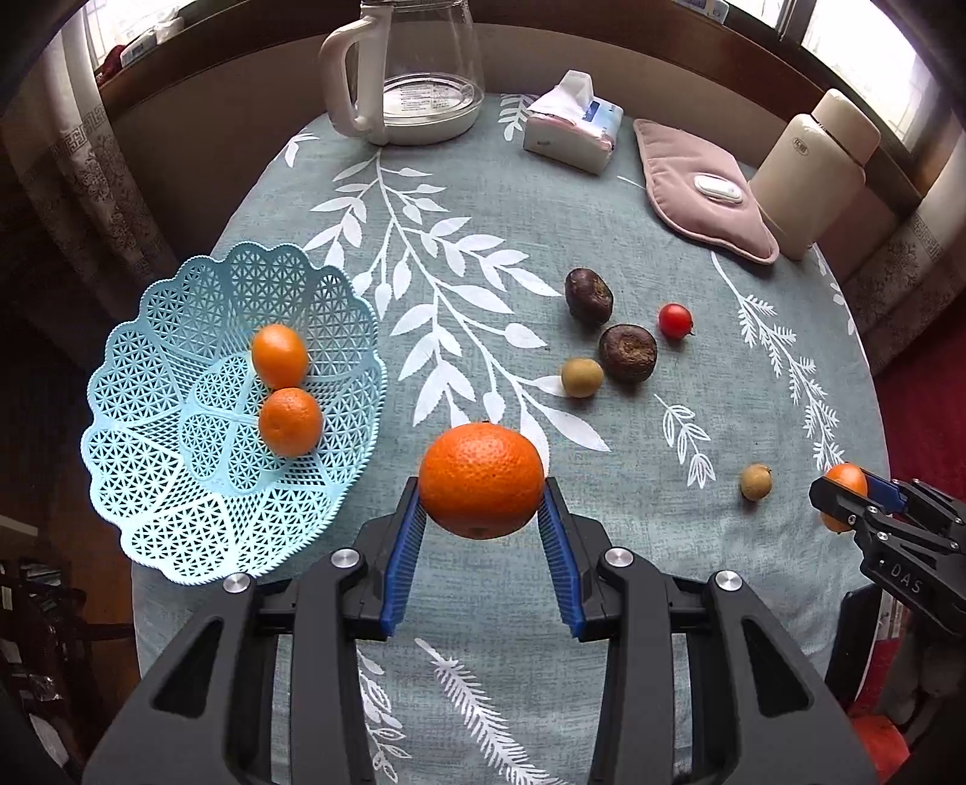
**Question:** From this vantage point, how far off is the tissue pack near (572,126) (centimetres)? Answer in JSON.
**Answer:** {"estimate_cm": 29.9}

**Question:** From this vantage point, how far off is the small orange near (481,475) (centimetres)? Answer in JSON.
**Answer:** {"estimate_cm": 9.9}

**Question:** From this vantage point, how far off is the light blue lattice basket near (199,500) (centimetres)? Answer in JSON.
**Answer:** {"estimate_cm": 18.0}

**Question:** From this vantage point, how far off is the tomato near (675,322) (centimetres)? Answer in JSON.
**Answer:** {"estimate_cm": 25.2}

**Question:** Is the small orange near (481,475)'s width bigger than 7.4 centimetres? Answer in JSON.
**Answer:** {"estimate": false}

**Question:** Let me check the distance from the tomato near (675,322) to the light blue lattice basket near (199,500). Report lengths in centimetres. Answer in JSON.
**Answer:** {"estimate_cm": 35.7}

